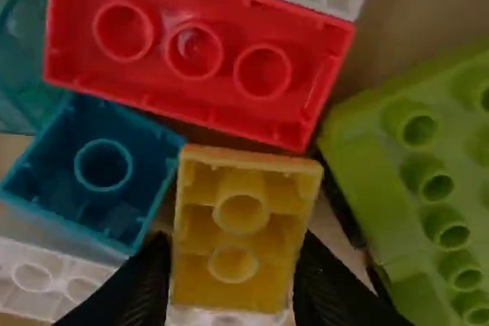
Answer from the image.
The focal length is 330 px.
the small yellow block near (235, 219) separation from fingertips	1.7 cm
